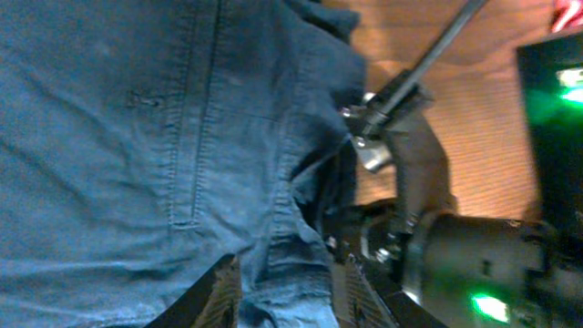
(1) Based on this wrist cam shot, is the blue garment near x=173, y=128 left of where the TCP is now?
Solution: Yes
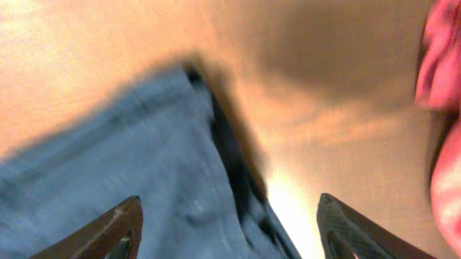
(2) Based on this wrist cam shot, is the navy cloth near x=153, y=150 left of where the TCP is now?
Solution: Yes
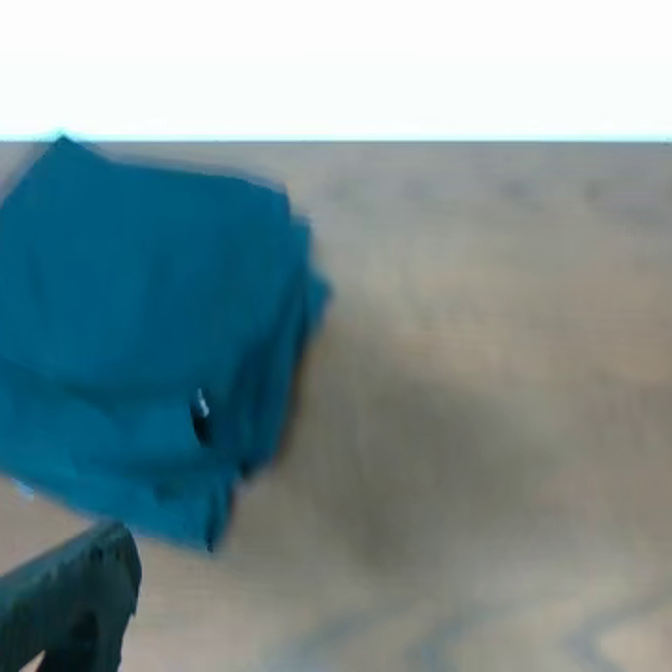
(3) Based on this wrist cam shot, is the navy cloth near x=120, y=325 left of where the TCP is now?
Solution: Yes
